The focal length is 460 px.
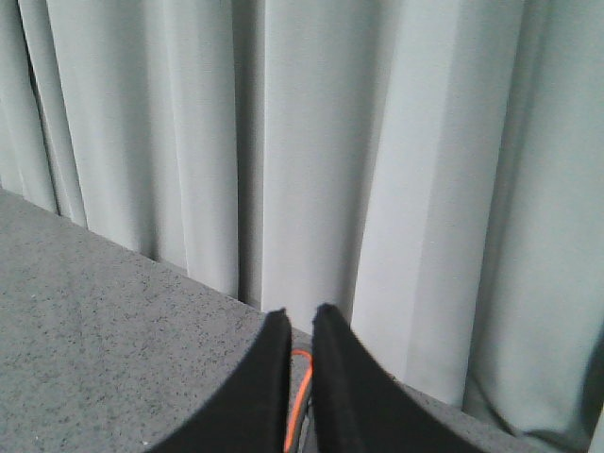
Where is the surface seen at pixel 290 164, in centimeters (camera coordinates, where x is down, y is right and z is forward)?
(-5.2, -1.5, 45.9)

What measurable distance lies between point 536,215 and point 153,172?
1.517 ft

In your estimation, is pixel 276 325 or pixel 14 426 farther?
pixel 14 426

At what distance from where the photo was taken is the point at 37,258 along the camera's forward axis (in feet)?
2.002

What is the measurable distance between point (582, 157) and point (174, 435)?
0.388 m

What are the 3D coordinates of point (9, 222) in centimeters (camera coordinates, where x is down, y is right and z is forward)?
(0.8, -42.9, 67.7)

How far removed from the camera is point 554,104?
0.361 meters

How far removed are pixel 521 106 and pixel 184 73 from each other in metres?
0.310

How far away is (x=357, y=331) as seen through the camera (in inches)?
20.02

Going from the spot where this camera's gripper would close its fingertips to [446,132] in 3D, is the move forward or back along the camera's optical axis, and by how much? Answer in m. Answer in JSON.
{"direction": "forward", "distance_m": 0.241}

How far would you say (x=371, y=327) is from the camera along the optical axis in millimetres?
491

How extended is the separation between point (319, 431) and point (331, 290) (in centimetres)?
42.8

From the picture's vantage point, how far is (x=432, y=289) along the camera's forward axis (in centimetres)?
42.8

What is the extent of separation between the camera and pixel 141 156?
1.984 feet

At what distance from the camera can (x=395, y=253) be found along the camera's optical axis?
43.4 cm

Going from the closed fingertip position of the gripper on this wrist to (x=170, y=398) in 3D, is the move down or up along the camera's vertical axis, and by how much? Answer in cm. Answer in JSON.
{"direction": "down", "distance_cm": 14.0}

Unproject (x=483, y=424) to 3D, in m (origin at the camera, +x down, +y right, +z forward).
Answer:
(0.196, 0.168, 0.440)

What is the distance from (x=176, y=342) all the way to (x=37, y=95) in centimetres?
41.2

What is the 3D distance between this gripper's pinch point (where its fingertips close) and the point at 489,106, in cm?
29.6

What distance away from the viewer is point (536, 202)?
1.301ft

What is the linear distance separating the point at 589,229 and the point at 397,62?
20.6cm

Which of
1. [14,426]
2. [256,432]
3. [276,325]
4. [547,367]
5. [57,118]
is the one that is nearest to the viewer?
[256,432]

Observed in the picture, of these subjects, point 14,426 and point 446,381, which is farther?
point 446,381

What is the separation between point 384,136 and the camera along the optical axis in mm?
404

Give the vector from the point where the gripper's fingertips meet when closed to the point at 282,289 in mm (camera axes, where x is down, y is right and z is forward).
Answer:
(53, -28, 423)

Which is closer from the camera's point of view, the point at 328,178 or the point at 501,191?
the point at 501,191

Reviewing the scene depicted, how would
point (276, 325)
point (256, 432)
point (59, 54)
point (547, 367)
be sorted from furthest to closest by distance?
point (59, 54)
point (547, 367)
point (276, 325)
point (256, 432)
